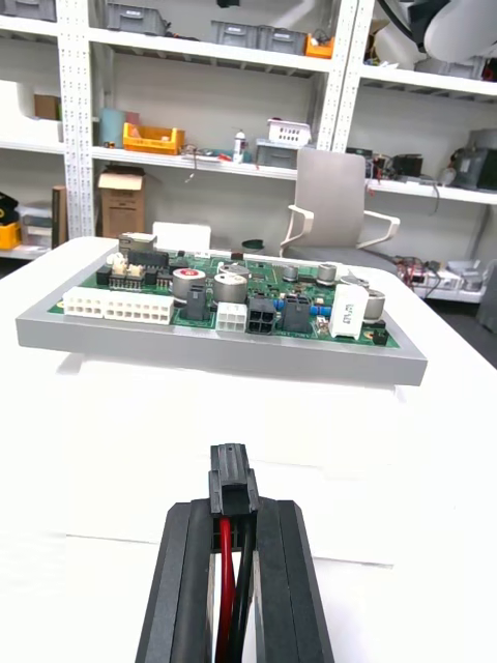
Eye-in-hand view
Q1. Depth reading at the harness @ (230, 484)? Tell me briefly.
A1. Approximately 10 centimeters.

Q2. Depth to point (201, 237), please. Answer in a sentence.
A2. I'd estimate 252 centimeters.

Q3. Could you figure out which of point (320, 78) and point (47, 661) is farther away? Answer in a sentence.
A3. Point (320, 78) is the farther one.

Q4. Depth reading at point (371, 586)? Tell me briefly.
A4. Approximately 23 centimeters.

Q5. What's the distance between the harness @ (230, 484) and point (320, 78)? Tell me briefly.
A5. Just about 281 centimeters.

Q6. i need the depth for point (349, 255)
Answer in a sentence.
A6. I'd estimate 213 centimeters.

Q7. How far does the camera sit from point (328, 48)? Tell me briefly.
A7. About 221 centimeters.

